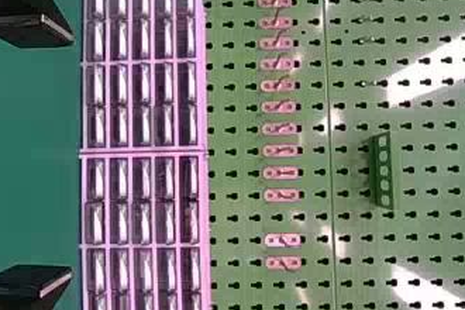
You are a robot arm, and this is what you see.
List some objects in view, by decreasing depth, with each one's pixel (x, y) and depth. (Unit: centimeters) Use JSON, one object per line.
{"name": "pink plastic clip", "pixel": [268, 23], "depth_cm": 70.3}
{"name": "pink plastic clip", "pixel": [279, 42], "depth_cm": 70.0}
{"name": "pink plastic clip", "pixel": [271, 64], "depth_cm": 69.8}
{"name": "pink plastic clip", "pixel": [279, 85], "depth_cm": 69.5}
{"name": "pink plastic clip", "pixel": [282, 106], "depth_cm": 68.5}
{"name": "pink plastic clip", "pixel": [269, 128], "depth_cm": 68.5}
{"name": "pink plastic clip", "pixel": [271, 150], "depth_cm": 68.1}
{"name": "pink plastic clip", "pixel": [269, 172], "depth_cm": 67.6}
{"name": "pink plastic clip", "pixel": [271, 195], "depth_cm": 67.6}
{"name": "pink plastic clip", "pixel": [272, 240], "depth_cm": 67.1}
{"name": "pink plastic clip", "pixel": [272, 262], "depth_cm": 66.9}
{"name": "green terminal block", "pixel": [381, 144], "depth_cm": 64.1}

